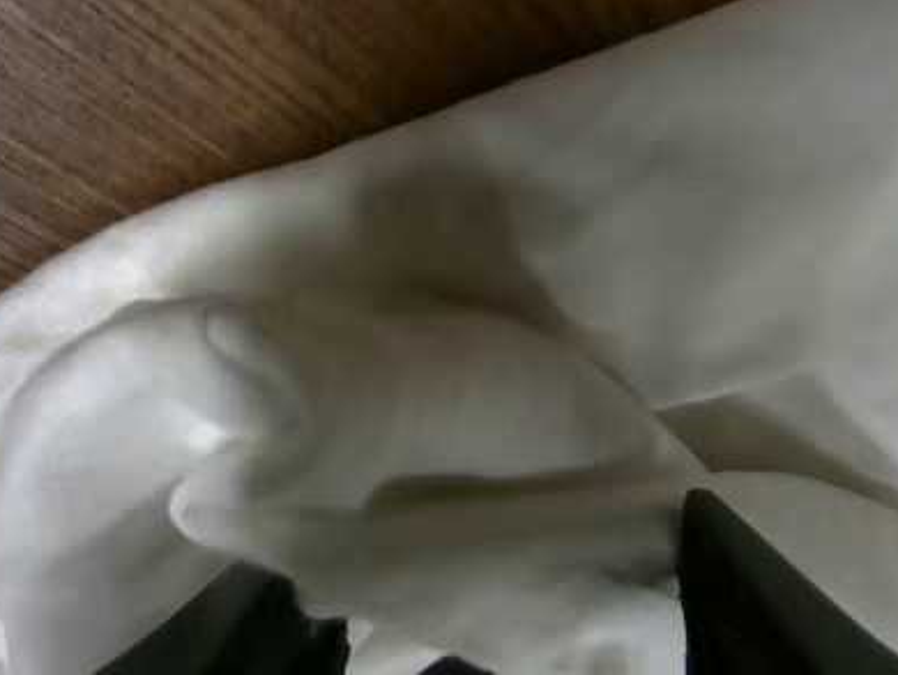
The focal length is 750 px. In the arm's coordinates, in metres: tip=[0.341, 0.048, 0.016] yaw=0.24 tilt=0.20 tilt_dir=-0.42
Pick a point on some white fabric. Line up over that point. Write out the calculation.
White fabric: at (850, 226)
Spot straight below the gripper: (513, 526)
Offset right in the image ≈ 0.053 m
Offset up in the image ≈ 0.025 m
Image right, in the arm's axes = (cos(yaw), sin(yaw)) = (cos(0.24), sin(0.24)) = (0.971, 0.238)
Image up, in the arm's axes = (-sin(yaw), cos(yaw)) = (-0.238, 0.971)
Move = offset right × image right + offset up × image up = 0.053 × (0.971, 0.238) + 0.025 × (-0.238, 0.971) = (0.046, 0.037) m
Target = tip + move = (0.341, 0.048) + (0.046, 0.037) = (0.387, 0.085) m
Distance to move = √(0.046² + 0.037²) = 0.059 m
Lined up already (within 0.02 m)? 0.059 ≥ 0.02, so no
